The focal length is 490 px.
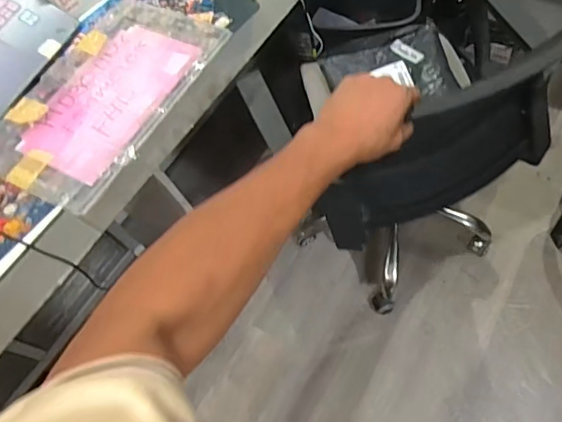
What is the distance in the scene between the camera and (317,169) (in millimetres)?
428

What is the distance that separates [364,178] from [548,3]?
1.382 meters

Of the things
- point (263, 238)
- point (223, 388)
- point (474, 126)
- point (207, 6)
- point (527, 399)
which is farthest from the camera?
point (223, 388)

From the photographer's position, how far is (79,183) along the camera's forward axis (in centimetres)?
80.4

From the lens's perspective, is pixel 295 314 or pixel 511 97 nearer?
pixel 511 97

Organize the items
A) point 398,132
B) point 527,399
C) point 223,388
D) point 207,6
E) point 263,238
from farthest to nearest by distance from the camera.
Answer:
point 223,388 > point 527,399 > point 207,6 > point 398,132 > point 263,238

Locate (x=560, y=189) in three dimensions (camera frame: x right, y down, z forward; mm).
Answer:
(876, -64, 1438)

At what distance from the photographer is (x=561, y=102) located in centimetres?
169.3

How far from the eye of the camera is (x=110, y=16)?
99.5 cm

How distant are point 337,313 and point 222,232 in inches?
43.21

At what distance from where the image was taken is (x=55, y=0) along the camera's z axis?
0.970 meters

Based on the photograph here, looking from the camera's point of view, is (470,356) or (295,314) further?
(295,314)

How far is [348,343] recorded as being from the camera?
1362mm

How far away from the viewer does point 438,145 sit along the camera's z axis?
84.7 cm

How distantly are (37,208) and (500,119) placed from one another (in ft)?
2.641

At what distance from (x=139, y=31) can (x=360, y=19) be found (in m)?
0.855

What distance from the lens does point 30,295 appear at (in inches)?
32.89

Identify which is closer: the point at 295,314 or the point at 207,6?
the point at 207,6

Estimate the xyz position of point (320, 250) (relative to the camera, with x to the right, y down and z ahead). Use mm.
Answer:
(122, 115, 1467)

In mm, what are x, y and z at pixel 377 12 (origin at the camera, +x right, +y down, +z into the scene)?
(317, -654, 1542)

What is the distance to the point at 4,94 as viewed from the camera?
2.945 ft

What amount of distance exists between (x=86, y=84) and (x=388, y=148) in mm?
615

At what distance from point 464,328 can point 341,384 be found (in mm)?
361
